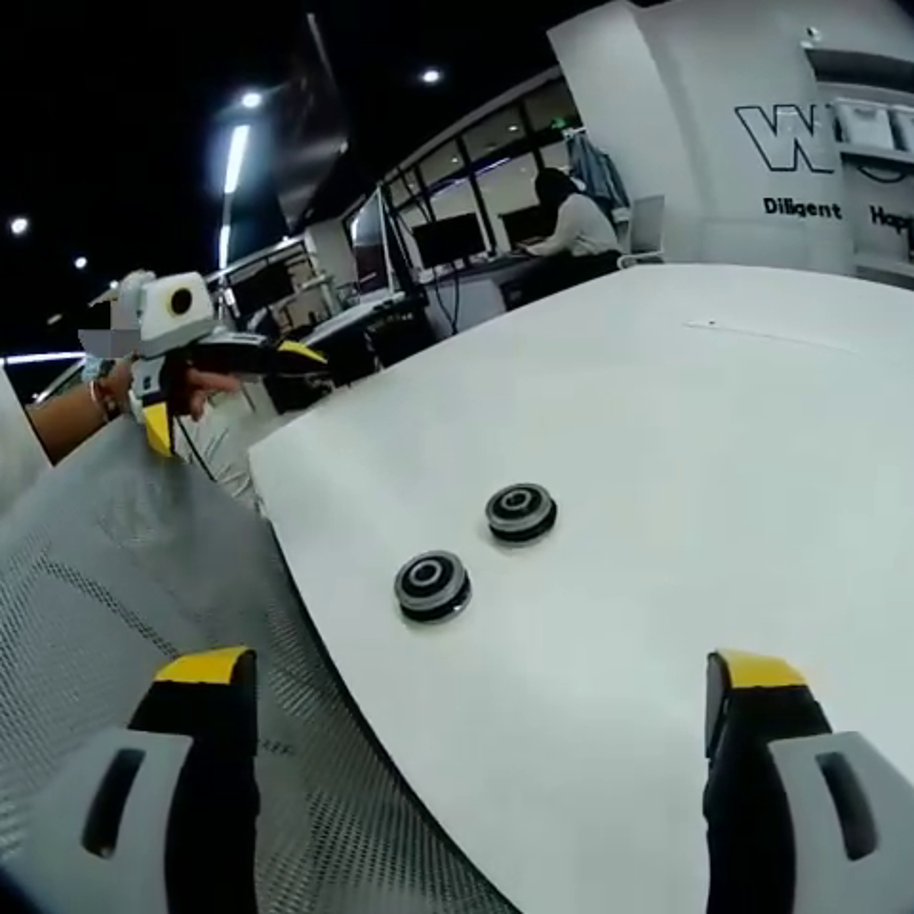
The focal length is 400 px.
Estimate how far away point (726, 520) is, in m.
0.203
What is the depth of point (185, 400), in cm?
31.1
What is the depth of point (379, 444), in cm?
44.6
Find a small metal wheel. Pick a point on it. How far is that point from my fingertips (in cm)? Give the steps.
Where the fingertips would meet: at (479, 652), depth ≈ 12.5 cm
Small metal wheel: at (433, 585), depth ≈ 21.3 cm
Ahead = object depth - fingertip depth = 21.3 - 12.5 = 8.8 cm
Right of the fingertips ≈ -2.3 cm
Down from the fingertips ≈ 0.2 cm
Straight-line distance = √(ahead² + right² + down²) = √(8.8² + (-2.3)² + 0.2²) = 9.1 cm
